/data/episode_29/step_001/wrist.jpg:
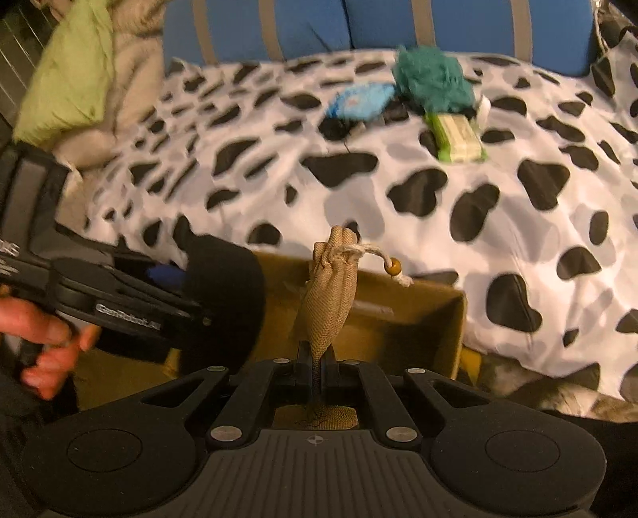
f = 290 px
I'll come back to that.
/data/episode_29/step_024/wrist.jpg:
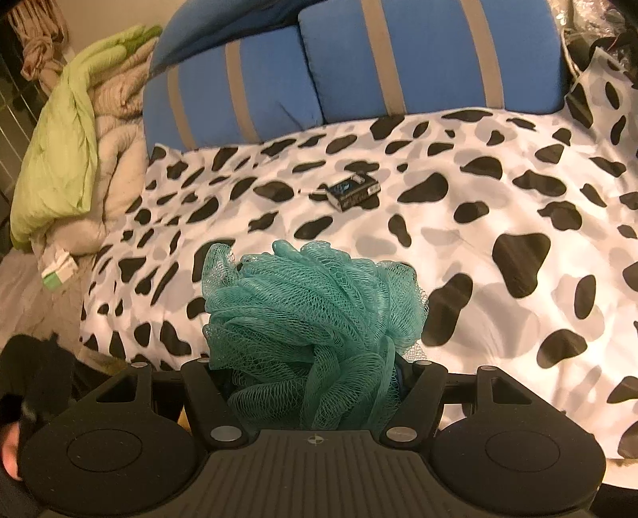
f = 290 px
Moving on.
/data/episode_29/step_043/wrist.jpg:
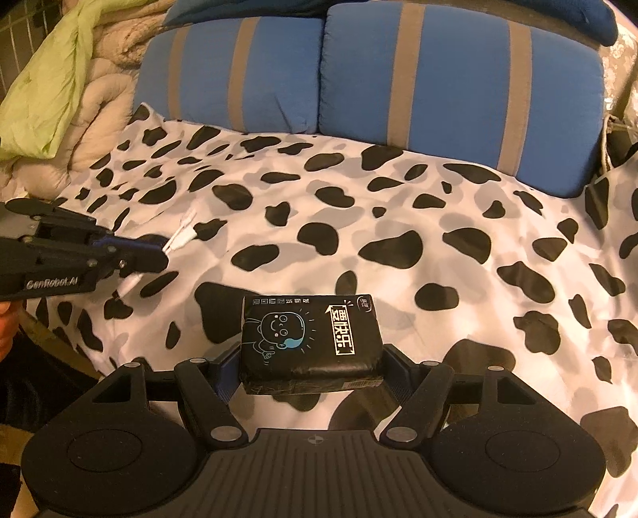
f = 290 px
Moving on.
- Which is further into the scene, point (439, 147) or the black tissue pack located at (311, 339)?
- point (439, 147)
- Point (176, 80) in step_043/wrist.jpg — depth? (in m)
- 0.608 meters
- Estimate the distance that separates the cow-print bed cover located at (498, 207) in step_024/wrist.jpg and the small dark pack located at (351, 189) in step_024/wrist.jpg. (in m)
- 0.214 meters
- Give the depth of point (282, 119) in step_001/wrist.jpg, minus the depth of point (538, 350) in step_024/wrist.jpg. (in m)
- 0.261 meters
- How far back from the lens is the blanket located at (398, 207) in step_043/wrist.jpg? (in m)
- 0.426 meters
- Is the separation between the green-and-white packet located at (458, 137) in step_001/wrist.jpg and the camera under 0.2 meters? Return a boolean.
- false
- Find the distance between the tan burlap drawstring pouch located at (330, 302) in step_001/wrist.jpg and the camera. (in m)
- 0.143 meters
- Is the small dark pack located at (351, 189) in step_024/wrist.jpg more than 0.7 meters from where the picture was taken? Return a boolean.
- false
